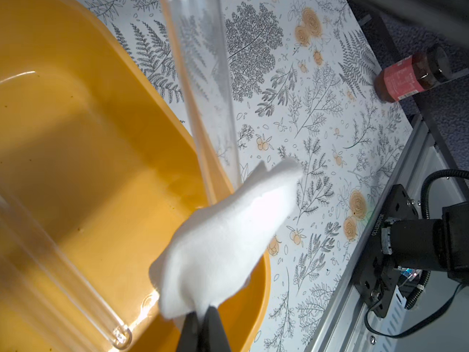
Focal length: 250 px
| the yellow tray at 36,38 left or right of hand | left |
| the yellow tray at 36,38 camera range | 15.5 cm |
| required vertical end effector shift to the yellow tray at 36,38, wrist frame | 9.3 cm up |
